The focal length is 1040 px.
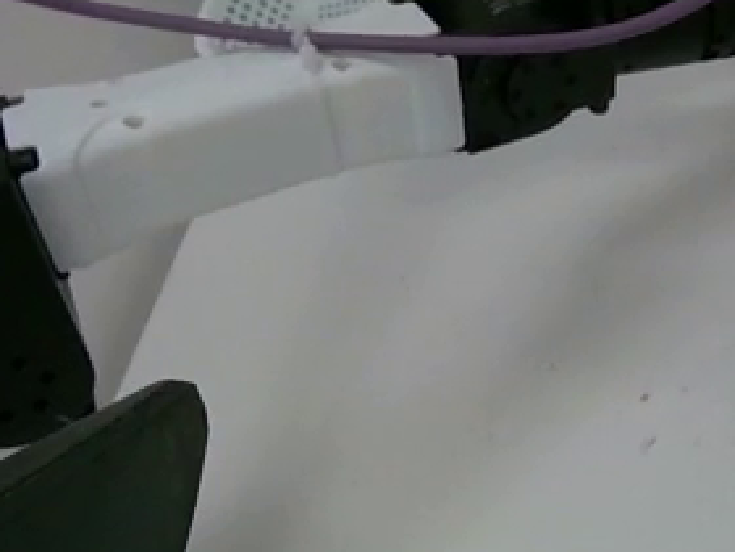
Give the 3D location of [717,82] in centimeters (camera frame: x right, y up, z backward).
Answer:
(21.2, 11.7, -60.4)

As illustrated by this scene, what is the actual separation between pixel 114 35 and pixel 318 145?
588mm

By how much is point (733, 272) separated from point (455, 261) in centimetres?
21.1

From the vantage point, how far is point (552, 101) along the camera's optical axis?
44.8cm

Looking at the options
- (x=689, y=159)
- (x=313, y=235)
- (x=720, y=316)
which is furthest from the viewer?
(x=313, y=235)

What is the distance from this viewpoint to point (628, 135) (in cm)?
63.8

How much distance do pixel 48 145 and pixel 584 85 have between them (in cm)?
21.9

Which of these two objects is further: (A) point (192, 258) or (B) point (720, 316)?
(A) point (192, 258)

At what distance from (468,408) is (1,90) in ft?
1.64

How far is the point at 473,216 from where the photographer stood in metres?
0.71

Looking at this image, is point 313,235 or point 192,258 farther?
point 192,258

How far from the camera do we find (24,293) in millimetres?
412

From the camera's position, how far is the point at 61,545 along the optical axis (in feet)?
0.36

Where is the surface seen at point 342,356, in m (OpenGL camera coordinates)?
(-0.015, -0.056, -0.743)

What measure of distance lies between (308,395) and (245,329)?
10.9cm

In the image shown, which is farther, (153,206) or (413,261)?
(413,261)

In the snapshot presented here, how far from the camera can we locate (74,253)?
1.393 ft

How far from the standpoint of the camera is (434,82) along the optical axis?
16.98 inches

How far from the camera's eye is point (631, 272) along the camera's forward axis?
593 millimetres

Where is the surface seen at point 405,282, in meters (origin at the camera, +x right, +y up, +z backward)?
(0.028, -0.004, -0.728)

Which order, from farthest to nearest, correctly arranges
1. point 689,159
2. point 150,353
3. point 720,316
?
1. point 150,353
2. point 689,159
3. point 720,316

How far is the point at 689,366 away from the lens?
540 millimetres

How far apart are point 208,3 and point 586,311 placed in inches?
19.13
